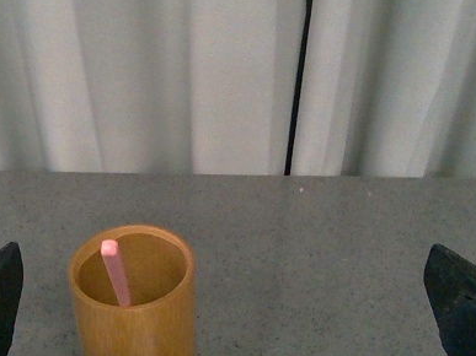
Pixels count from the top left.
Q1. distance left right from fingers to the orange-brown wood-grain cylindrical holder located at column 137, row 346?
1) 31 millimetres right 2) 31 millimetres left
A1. 2)

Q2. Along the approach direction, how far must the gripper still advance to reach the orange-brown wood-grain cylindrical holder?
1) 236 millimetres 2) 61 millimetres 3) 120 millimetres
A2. 3)

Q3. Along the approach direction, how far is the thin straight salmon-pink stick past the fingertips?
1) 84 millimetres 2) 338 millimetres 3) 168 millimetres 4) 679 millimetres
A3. 1)

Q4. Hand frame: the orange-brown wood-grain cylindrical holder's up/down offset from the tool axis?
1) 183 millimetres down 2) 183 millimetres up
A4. 1)

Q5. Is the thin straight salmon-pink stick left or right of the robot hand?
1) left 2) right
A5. 1)

